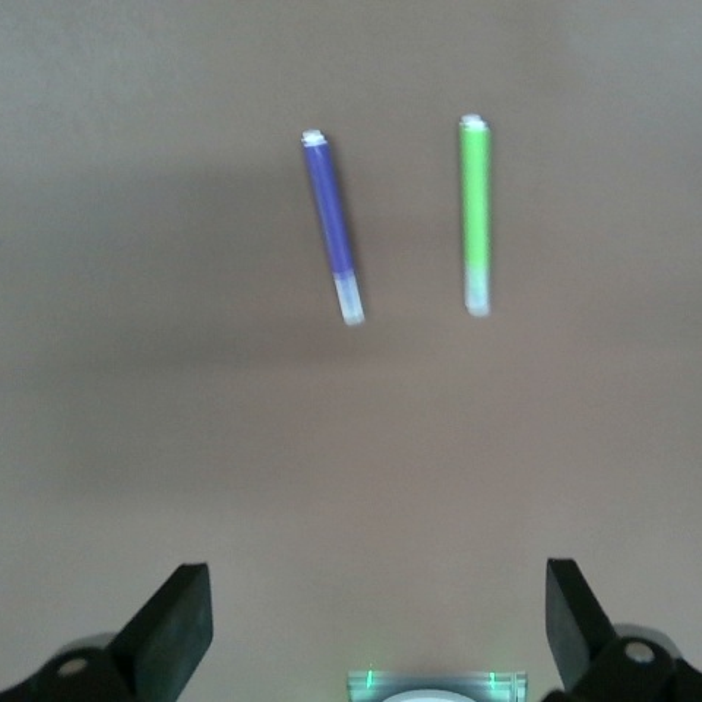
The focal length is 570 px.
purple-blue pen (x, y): x=331, y=225
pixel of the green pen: x=476, y=217
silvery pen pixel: not in view
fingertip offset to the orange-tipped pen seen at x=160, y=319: not in this picture
